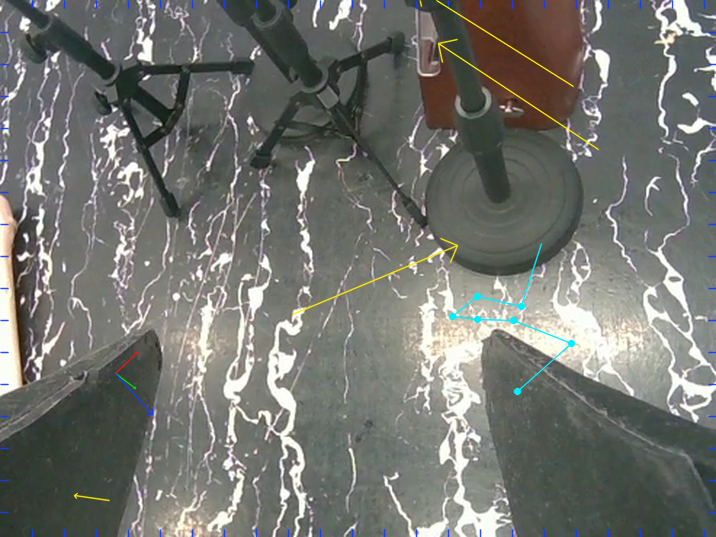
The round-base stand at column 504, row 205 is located 11.4 inches from the end effector's fingertips.
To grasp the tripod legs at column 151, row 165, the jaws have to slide left.
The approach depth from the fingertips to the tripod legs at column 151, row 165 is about 12.3 inches.
